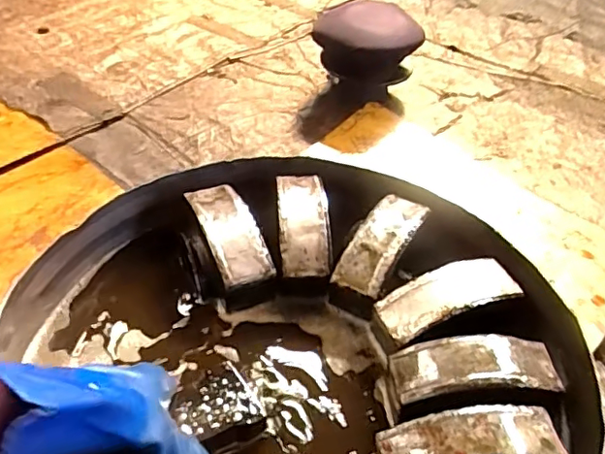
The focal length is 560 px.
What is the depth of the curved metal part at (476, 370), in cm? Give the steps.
Edges: (391, 373), (551, 360)
Physical size ≈ 15.7 cm
Size in pixels = sqrt((551 - 391)^2 + (373 - 360)^2) = 161 px
Depth = focal length * physical size / size in pixels = 560 * 15.7 / 161 = 54.6 cm
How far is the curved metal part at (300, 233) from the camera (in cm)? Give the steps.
Edges: (301, 176), (307, 277)
Physical size ≈ 12.5 cm
Size in pixels = sqrt((307 - 301)^2 + (277 - 176)^2) = 101 px
Depth = focal length * physical size / size in pixels = 560 * 12.5 / 101 = 69.3 cm
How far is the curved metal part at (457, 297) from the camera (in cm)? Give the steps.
Edges: (375, 325), (505, 270)
Physical size ≈ 15.4 cm
Size in pixels = sqrt((505 - 375)^2 + (325 - 270)^2) = 141 px
Depth = focal length * physical size / size in pixels = 560 * 15.4 / 141 = 61.2 cm
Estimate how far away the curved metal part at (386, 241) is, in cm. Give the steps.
Edges: (406, 199), (351, 289)
Physical size ≈ 12.7 cm
Size in pixels = sqrt((406 - 351)^2 + (289 - 199)^2) = 105 px
Depth = focal length * physical size / size in pixels = 560 * 12.7 / 105 = 67.7 cm
